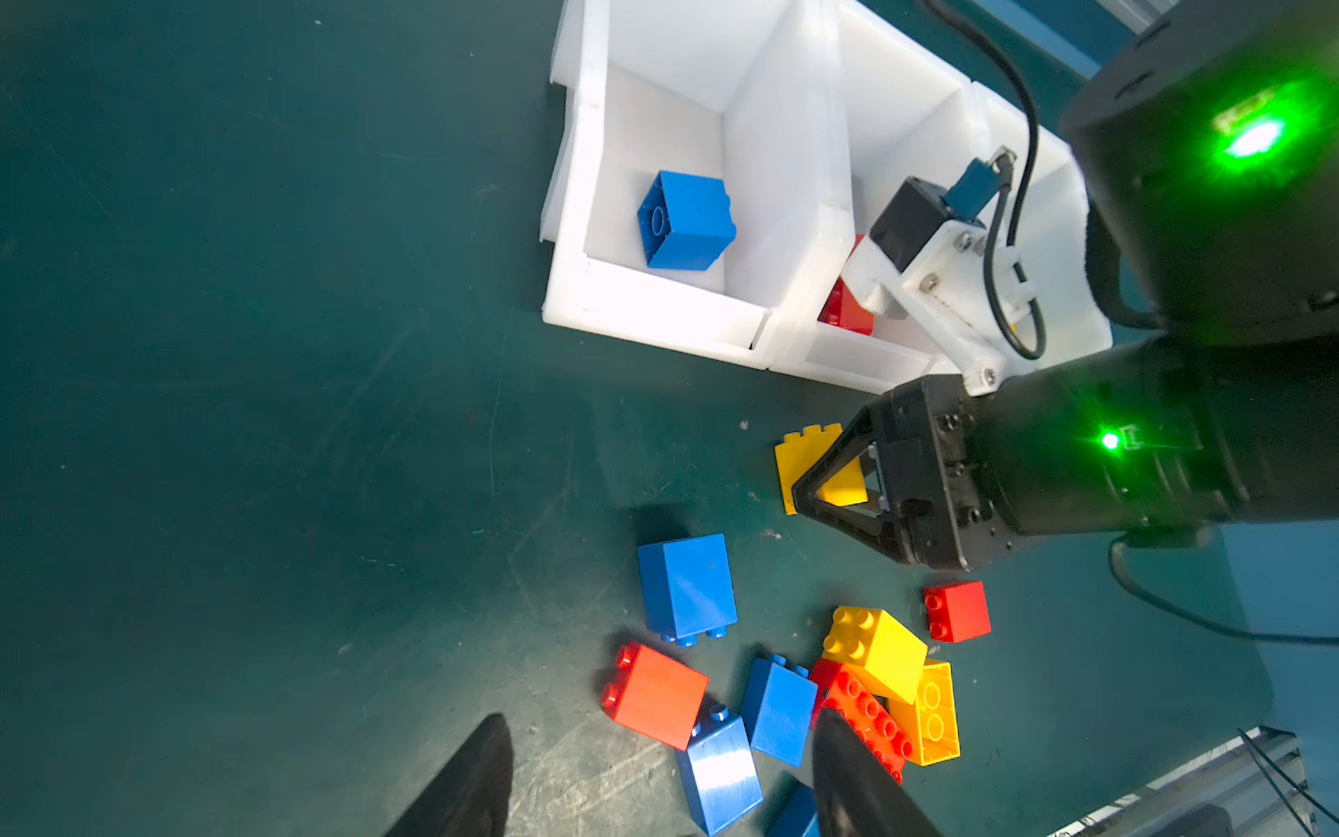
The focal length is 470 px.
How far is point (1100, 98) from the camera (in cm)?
11.6
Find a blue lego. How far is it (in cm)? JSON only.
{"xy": [685, 219], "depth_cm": 23.7}
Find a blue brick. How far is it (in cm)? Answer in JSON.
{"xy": [783, 692], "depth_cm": 23.4}
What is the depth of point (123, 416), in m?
0.162
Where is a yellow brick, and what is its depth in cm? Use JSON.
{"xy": [872, 643], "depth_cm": 24.4}
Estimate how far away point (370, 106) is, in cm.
21.4
